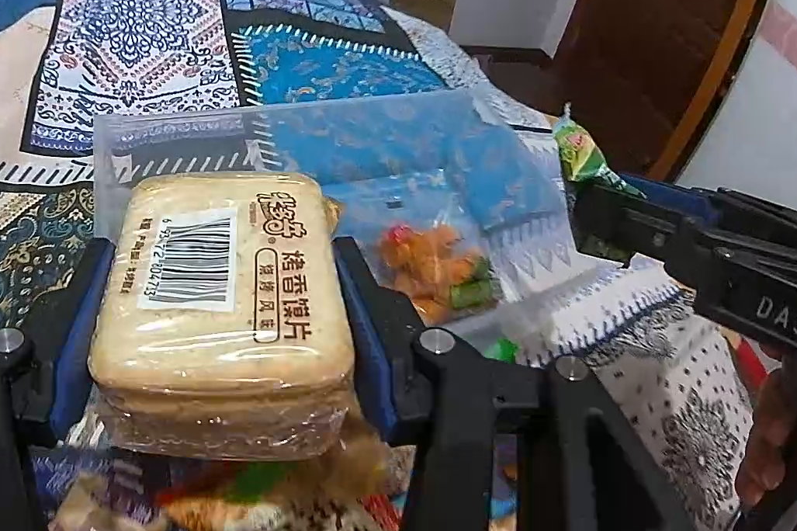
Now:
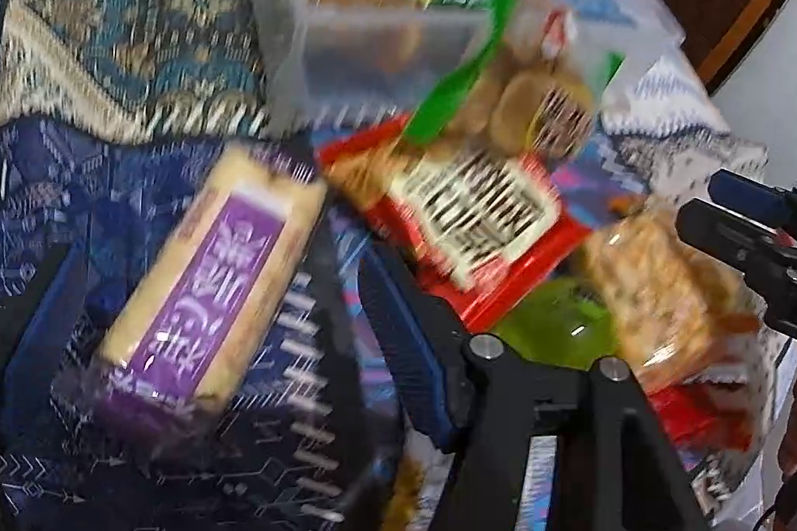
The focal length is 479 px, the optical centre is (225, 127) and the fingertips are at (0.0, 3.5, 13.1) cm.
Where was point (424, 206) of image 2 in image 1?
out of view
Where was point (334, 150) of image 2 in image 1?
[171, 494]
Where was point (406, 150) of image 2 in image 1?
[238, 501]
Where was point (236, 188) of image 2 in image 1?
[79, 527]
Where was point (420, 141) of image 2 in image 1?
[252, 495]
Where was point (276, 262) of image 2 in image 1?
out of view
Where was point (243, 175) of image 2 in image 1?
[85, 517]
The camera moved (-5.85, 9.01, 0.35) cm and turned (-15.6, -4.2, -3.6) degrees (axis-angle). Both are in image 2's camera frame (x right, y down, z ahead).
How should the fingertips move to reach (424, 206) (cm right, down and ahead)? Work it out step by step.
In image 1: out of view, so can't triangulate
Depth by eye: about 16.0 cm
Right of the camera: about 7.2 cm
Down from the camera: about 2.9 cm
Offset = (right, down, depth) - fingertips = (7.2, 2.9, 16.0) - (0.0, 3.5, 13.1) = (7.2, -0.6, 2.9) cm
Between the fingers? no
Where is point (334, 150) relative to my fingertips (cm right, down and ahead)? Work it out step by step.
In image 1: (171, 494)
Lens distortion: too large to triangulate
Depth by eye: about 17.8 cm
Right of the camera: about 4.2 cm
Down from the camera: about 0.9 cm
Offset = (right, down, depth) - fingertips = (4.2, 0.9, 17.8) - (0.0, 3.5, 13.1) = (4.2, -2.6, 4.7) cm
Between the fingers? no
